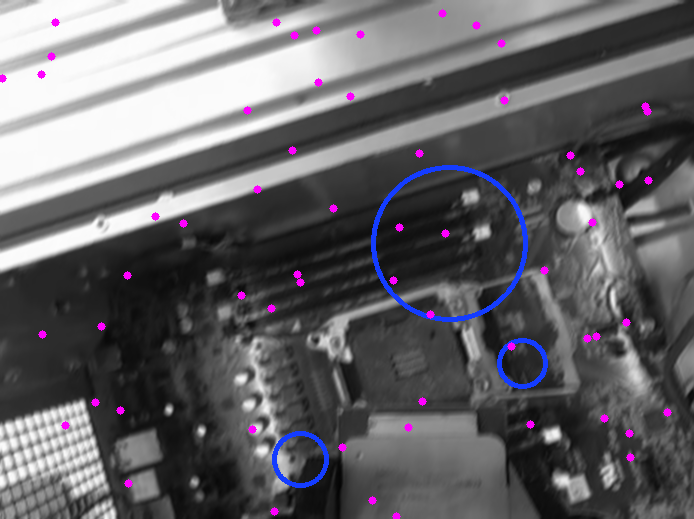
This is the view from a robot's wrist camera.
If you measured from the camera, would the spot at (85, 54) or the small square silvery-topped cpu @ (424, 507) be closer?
The nearer one is the small square silvery-topped cpu @ (424, 507).

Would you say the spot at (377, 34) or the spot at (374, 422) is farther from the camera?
The spot at (377, 34) is farther.

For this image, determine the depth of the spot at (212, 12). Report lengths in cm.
About 38.7 cm from the camera.

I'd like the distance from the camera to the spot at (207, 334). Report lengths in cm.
Around 34.5 cm.

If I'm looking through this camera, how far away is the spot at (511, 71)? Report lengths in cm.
19.1 cm from the camera.

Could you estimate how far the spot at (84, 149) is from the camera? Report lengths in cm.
38.3 cm, roughly.

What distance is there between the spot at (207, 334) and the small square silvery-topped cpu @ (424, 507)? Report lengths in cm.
roughly 22.0 cm

